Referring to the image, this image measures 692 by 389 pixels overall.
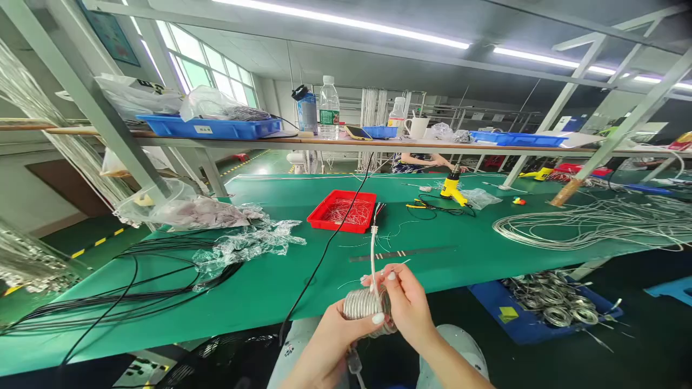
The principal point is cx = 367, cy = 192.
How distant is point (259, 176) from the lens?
50.23 inches

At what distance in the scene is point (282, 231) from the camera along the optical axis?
0.67 metres

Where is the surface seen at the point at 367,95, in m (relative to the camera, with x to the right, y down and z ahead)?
(0.006, -1.641, 2.218)

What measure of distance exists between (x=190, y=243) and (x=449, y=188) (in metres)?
1.26

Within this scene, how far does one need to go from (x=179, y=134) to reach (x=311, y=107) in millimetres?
389

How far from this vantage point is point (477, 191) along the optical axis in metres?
1.20

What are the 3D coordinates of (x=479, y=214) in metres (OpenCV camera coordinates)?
(0.612, 0.150, 0.944)

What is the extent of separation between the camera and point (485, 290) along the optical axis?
1103 mm

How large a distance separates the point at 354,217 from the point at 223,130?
603mm

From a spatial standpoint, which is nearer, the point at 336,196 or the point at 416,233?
the point at 416,233

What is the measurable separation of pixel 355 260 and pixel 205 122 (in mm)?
640

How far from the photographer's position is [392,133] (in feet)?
2.25

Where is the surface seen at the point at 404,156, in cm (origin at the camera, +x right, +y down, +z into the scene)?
(34.7, -43.8, 158.8)

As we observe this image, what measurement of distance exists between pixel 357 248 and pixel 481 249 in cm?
48.4

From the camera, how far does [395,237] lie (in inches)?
27.17

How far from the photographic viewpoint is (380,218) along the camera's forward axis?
32.51 inches

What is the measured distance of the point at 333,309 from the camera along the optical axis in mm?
249

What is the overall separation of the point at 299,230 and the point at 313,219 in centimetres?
7.7

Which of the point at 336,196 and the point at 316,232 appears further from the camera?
the point at 336,196

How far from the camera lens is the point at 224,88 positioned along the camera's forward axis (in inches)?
152.44
